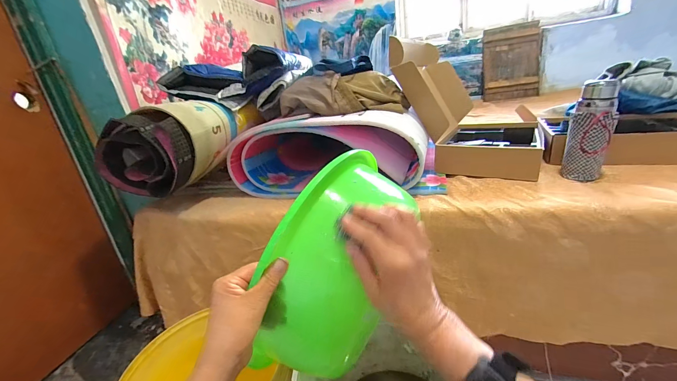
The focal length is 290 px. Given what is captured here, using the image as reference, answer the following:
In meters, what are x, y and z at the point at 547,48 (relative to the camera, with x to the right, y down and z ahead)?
(1.479, -1.003, 2.020)

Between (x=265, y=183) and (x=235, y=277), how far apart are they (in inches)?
23.94

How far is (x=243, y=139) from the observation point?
0.843 metres

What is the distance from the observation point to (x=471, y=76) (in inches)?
82.68

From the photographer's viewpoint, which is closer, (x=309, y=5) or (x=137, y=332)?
(x=137, y=332)

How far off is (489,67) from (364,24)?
0.963 meters

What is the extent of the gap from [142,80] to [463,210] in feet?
3.739

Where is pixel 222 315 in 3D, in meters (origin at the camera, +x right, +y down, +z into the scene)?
(-0.116, 0.125, 0.285)

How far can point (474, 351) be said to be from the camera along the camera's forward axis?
0.257 m

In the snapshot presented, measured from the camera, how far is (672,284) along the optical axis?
22.65 inches

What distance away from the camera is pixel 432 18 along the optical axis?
2169mm

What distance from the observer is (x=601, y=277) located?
600mm

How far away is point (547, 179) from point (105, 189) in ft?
4.732

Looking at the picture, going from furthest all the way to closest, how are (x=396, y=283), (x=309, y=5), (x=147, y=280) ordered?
(x=309, y=5) > (x=147, y=280) > (x=396, y=283)

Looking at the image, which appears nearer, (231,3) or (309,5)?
(231,3)

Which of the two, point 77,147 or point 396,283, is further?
point 77,147

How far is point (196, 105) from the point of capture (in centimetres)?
82.6

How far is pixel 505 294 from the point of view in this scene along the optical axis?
0.655 m

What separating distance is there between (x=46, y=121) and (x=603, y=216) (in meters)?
1.627

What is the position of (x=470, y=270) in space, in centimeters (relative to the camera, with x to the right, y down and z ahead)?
(31.0, 18.9, 66.9)

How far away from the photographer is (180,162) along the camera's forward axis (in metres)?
0.762

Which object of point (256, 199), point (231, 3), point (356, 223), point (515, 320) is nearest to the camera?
point (356, 223)

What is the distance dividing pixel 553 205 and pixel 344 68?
617mm
